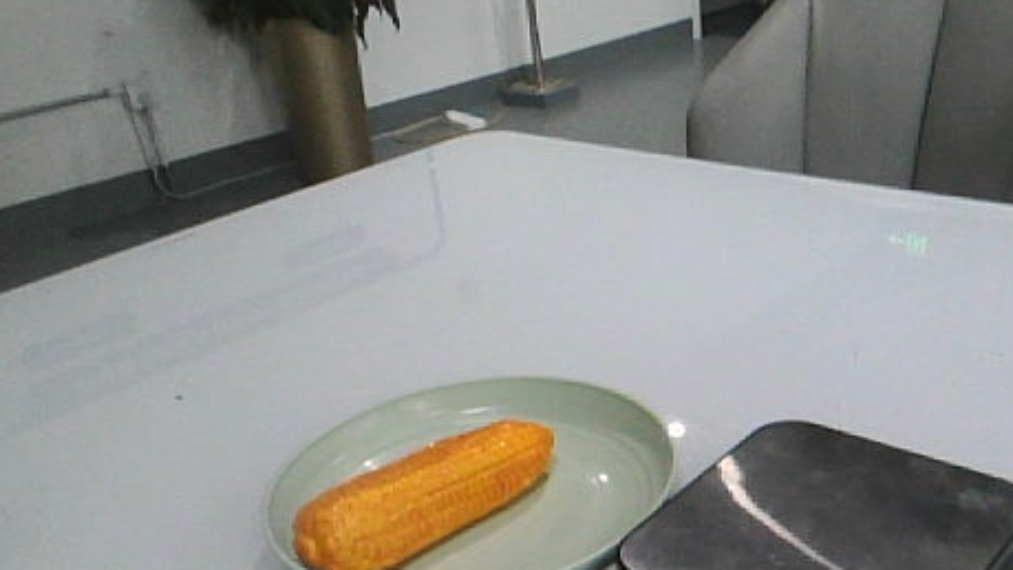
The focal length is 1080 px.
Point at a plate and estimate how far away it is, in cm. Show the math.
Location: (524, 555)
Endpoints: (267, 539), (674, 457)
Apparent size = sqrt((674 - 267)**2 + (539 - 457)**2) = 415 px
Actual size ~ 19.2 cm
Distance from the camera = focal length * actual size / apparent size = 1080 * 19.2 / 415 = 50.0 cm
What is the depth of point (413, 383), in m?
0.681
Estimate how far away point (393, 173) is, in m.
1.097
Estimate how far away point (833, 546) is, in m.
0.442
